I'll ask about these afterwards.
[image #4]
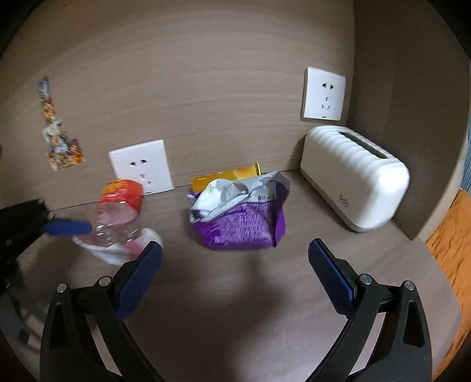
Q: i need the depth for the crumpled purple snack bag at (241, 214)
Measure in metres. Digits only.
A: 0.158
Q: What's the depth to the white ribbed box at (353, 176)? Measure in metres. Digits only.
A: 0.182
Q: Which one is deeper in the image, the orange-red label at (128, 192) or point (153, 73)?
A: orange-red label at (128, 192)
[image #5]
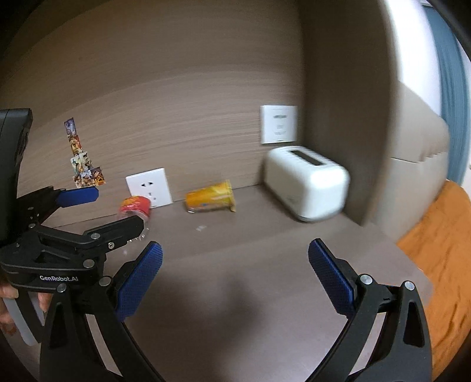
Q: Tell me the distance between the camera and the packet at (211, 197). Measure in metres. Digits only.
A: 0.331
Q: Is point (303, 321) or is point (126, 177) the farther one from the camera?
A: point (126, 177)
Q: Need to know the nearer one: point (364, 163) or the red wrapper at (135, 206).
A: point (364, 163)
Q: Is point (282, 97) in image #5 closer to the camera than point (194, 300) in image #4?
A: no
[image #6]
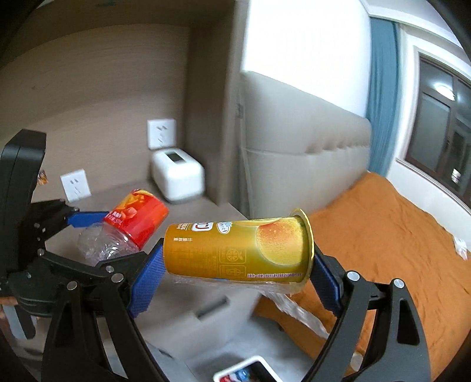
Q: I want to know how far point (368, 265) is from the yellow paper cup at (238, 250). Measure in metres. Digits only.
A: 0.840
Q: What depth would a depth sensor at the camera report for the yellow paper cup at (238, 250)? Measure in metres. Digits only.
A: 0.097
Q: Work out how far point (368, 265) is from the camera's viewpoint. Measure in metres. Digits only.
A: 0.600
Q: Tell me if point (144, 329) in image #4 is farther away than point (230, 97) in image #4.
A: no
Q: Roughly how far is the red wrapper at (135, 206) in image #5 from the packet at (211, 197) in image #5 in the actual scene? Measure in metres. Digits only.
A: 0.146
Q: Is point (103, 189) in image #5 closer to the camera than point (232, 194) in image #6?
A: yes
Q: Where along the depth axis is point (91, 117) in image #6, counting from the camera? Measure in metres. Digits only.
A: 0.333
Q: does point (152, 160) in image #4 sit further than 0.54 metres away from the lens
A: no
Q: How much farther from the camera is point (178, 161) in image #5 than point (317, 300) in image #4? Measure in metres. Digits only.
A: 0.210
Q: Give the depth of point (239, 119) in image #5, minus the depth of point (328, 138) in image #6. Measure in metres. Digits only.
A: -0.421
